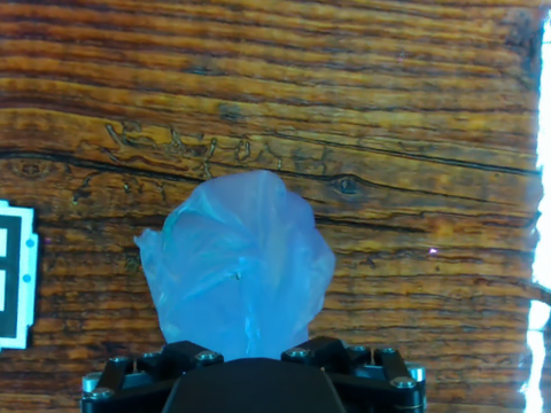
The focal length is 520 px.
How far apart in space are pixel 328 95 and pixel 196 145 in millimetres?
176

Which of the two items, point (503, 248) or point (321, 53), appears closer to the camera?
point (321, 53)

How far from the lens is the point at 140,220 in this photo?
639 millimetres

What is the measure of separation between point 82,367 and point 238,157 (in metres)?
0.330

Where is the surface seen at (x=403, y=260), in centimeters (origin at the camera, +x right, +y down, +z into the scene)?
(16.6, 7.1, 67.8)

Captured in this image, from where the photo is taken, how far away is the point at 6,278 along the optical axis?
2.044ft

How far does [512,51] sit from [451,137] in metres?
0.131

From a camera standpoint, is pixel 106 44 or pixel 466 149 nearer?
pixel 106 44

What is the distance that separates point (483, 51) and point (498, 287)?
0.997 ft

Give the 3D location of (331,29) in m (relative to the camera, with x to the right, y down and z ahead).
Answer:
(0.068, -0.218, 0.645)

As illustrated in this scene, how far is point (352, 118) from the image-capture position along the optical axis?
2.155ft

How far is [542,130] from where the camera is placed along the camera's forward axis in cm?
68.2

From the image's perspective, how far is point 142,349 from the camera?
0.650 metres

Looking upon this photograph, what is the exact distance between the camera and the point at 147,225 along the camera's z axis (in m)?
0.640

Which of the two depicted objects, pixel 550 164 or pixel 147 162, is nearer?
pixel 147 162

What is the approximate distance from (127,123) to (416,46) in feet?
1.211

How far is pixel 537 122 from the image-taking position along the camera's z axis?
0.681 meters

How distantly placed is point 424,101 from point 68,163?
1.471 ft

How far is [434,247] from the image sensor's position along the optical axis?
0.681m

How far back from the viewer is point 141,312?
648 millimetres

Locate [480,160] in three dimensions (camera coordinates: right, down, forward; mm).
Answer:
(262, -59, 677)
